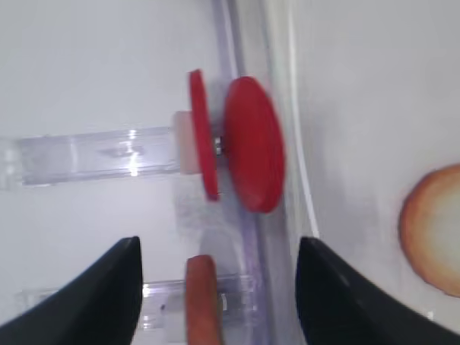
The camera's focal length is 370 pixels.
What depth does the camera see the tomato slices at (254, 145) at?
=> The tomato slices at (254, 145) appears at a camera distance of 19.9 cm.
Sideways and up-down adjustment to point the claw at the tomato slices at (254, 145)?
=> Aiming the tool tip at the tomato slices at (254, 145) without moving forward requires 2.0 cm right and 0.8 cm up.
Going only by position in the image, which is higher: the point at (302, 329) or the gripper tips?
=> In the image, the gripper tips appear higher than the point at (302, 329).
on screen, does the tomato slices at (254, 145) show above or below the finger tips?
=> In the image, the tomato slices at (254, 145) is above the finger tips.
